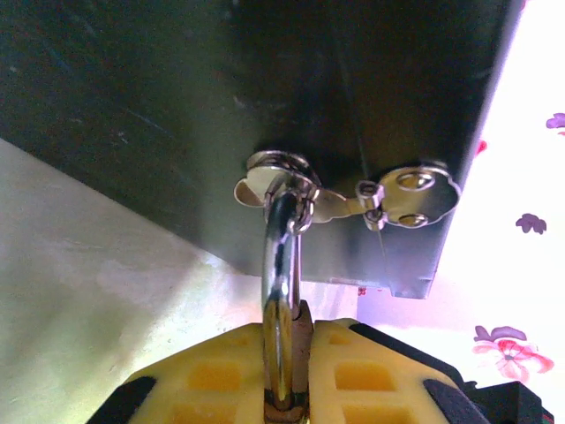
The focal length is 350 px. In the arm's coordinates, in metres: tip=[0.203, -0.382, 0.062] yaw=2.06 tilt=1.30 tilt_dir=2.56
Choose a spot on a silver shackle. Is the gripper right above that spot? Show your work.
Silver shackle: pixel (281, 256)
Spot straight below the gripper: (145, 302)
Error right in the image ~ -0.027 m (as if seen from straight overhead; perspective puts the point's pixel right of the landing spot)
Error up in the image ~ 0.021 m
Image right, in the arm's axes = (cos(yaw), sin(yaw)) = (cos(2.06), sin(2.06)) = (-0.470, 0.883)
Image up, in the arm's axes = (-sin(yaw), cos(yaw)) = (-0.883, -0.470)
Move = error right * image right + error up * image up = -0.027 * (-0.470, 0.883) + 0.021 * (-0.883, -0.470) = (-0.006, -0.034) m
Target = tip + move = (0.203, -0.382) + (-0.006, -0.034) = (0.197, -0.416) m
Distance to move = sqrt((-0.006)**2 + (-0.034)**2) = 0.035 m
Lined up (within 0.02 m)? 0.035 >= 0.02, so no
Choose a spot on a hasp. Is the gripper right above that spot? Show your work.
Hasp: pixel (410, 189)
Spot straight below the gripper: (145, 302)
Error right in the image ~ -0.017 m (as if seen from straight overhead; perspective puts the point's pixel right of the landing spot)
Error up in the image ~ 0.035 m
Image right, in the arm's axes = (cos(yaw), sin(yaw)) = (cos(2.06), sin(2.06)) = (-0.470, 0.883)
Image up, in the arm's axes = (-sin(yaw), cos(yaw)) = (-0.883, -0.470)
Move = error right * image right + error up * image up = -0.017 * (-0.470, 0.883) + 0.035 * (-0.883, -0.470) = (-0.023, -0.031) m
Target = tip + move = (0.203, -0.382) + (-0.023, -0.031) = (0.180, -0.413) m
Distance to move = sqrt((-0.023)**2 + (-0.031)**2) = 0.039 m
Lined up (within 0.02 m)? 0.039 >= 0.02, so no
